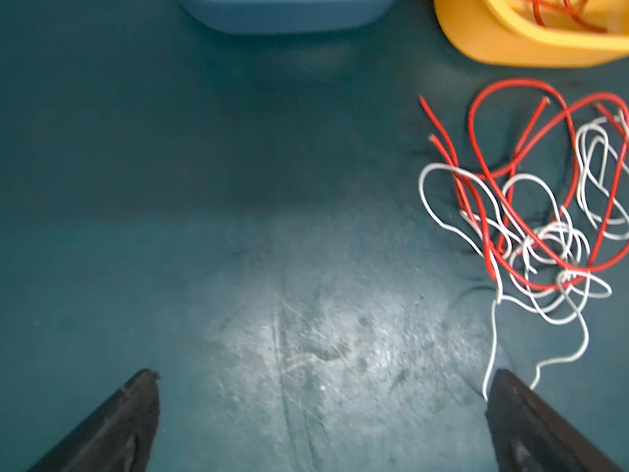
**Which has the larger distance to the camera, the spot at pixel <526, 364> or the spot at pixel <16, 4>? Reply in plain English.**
The farther one is the spot at pixel <526, 364>.

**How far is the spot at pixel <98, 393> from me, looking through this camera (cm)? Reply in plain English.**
The depth is 22.1 cm.

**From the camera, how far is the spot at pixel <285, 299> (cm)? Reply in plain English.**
22.8 cm.

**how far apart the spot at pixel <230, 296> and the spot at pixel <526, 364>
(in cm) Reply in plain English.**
approx 20.5 cm

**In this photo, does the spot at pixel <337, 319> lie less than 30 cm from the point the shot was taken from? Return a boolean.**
true

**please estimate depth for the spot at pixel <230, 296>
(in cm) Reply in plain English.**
22.4 cm from the camera.

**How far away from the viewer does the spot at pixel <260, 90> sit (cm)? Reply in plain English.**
Roughly 21.3 cm.

